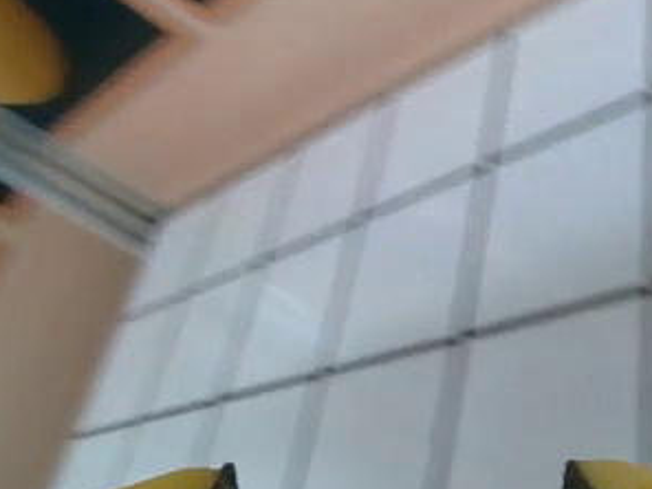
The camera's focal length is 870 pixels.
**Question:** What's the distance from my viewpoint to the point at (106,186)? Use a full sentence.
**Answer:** The point at (106,186) has a depth from the camera of 32.5 inches.

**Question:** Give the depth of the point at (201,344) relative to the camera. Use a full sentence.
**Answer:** Relative to the camera, the point at (201,344) sits at a depth of 23.7 inches.

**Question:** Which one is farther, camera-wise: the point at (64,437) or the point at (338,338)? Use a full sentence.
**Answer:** Measured from the camera, the farther of the point at (64,437) and the point at (338,338) is the point at (64,437).

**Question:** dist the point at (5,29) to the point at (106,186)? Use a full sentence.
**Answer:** The Euclidean distance from the point at (5,29) to the point at (106,186) measures 7.5 inches.

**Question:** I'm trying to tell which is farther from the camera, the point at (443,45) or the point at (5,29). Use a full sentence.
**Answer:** Comparing the point at (5,29) and the point at (443,45), the more distant object is the point at (5,29).

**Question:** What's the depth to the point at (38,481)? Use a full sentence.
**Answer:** The camera sees the point at (38,481) at a depth of 27.7 inches.

